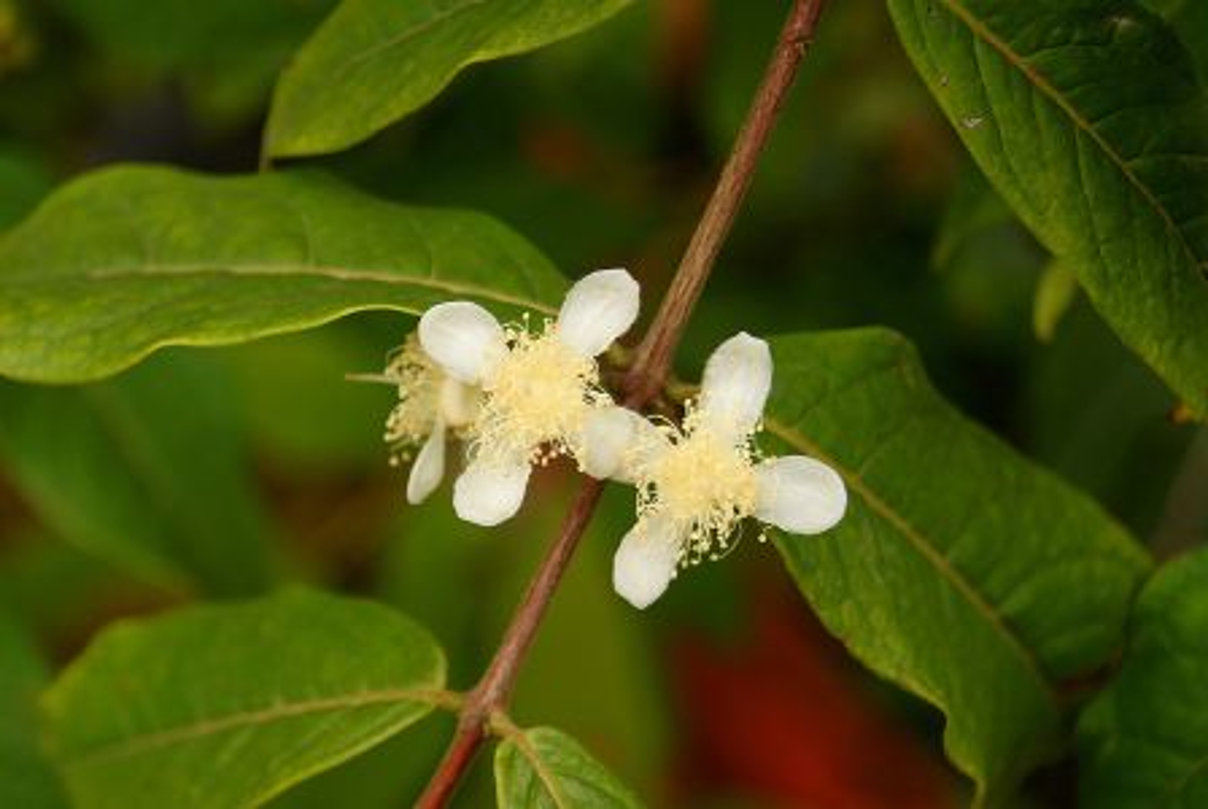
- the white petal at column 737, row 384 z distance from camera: 20.8 cm.
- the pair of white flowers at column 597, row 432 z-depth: 20.2 cm.
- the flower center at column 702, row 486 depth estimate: 20.7 cm.
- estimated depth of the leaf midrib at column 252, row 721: 22.8 cm.
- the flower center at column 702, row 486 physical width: 1.2 cm.
